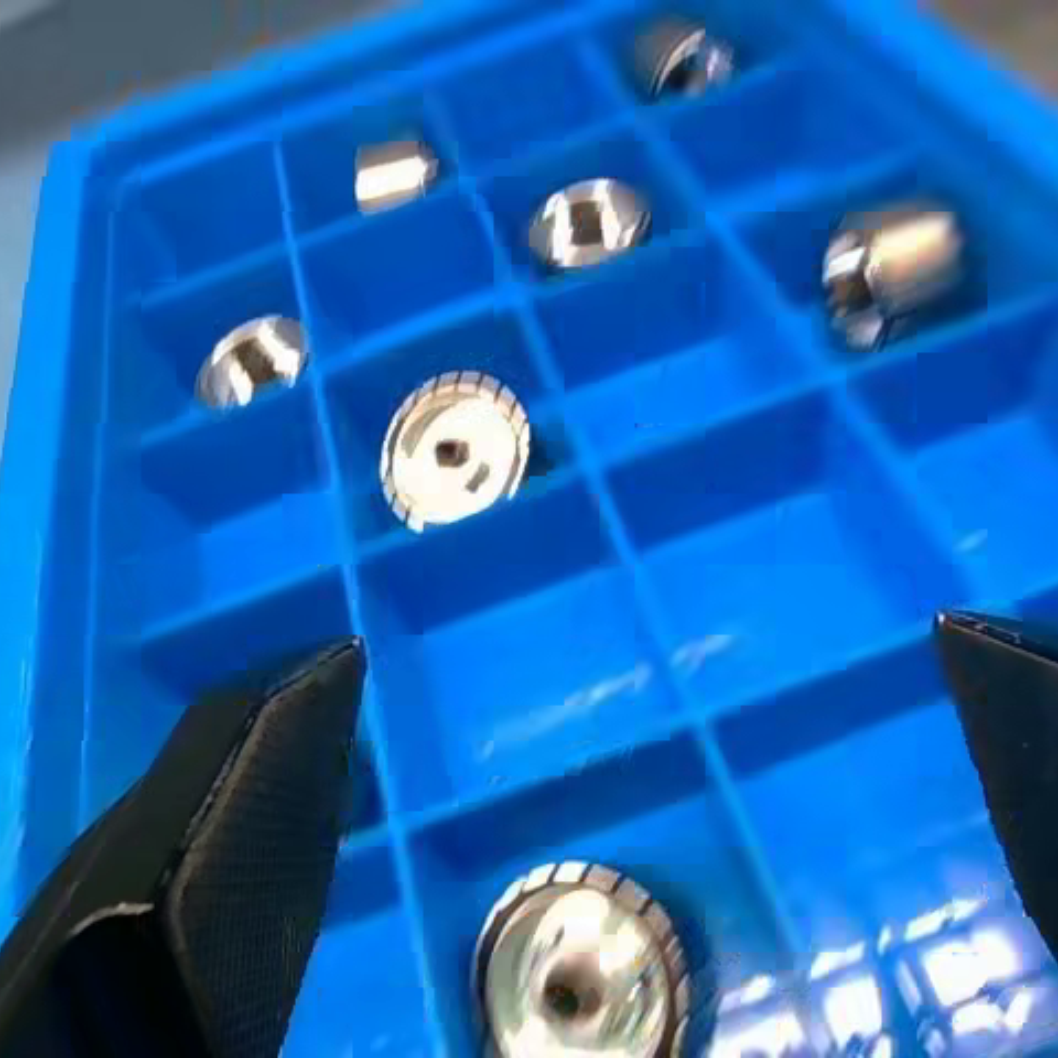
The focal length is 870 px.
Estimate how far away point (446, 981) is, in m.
0.134
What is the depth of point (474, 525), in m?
0.180
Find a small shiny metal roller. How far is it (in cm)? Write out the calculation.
Location: (580, 975)
Edges: (474, 959), (684, 959)
Apparent size = 684 − 474 = 210 px
Real size ≈ 3.4 cm
Depth = focal length × real size ÷ apparent size = 870 × 3.4 ÷ 210 = 14.1 cm
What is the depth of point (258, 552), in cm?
21.7
